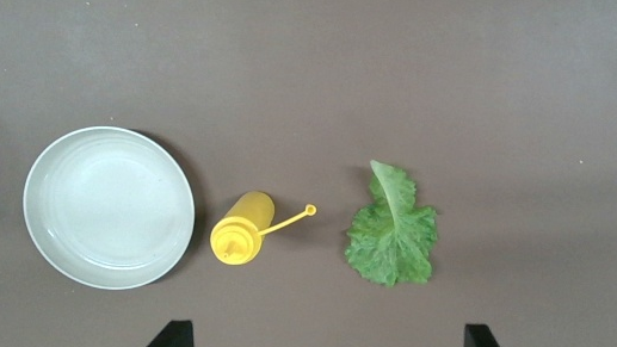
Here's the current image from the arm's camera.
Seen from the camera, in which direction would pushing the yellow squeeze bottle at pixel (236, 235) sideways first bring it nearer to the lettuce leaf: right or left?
Right.
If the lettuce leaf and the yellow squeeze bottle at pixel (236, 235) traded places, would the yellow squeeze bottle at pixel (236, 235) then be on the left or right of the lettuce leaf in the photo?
Right.
